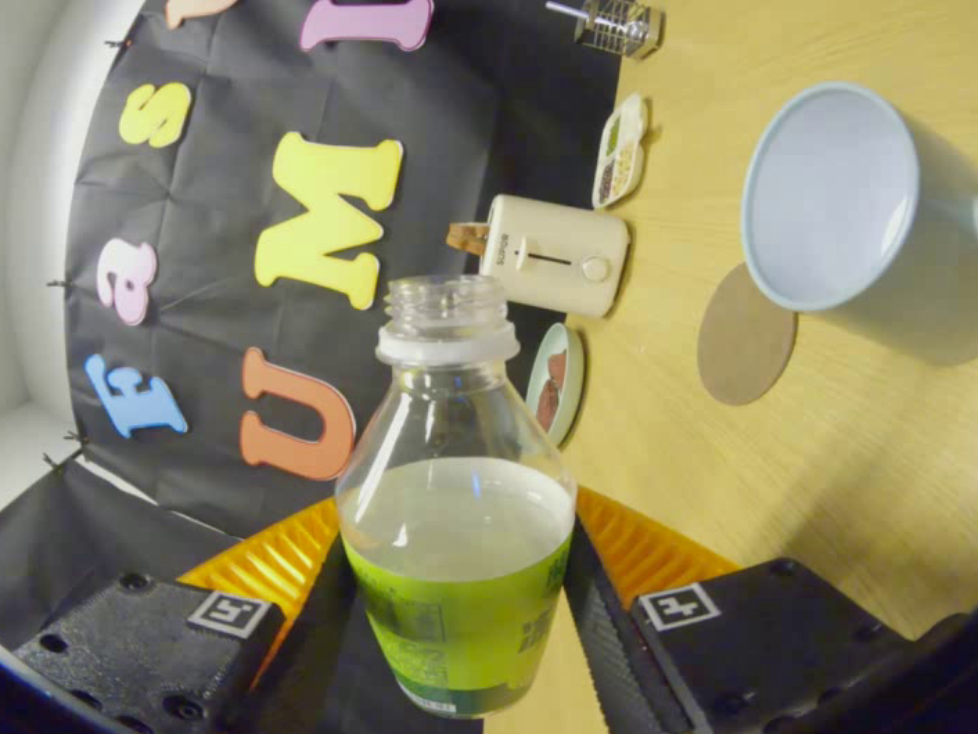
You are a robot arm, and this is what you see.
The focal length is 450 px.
Input: If you measured straight from the round brown coaster at (744,338) to the cream toaster at (558,254) with a ruler, what would you get (mm)?
Output: About 248 mm apart.
Input: Please check if the cream toaster's width goes beyond 200 mm. Write 1 for yes and 0 for no.
Output: 0
Input: Which one is more distant from the lens: the cream toaster or the round brown coaster?
Output: The cream toaster, by depth.
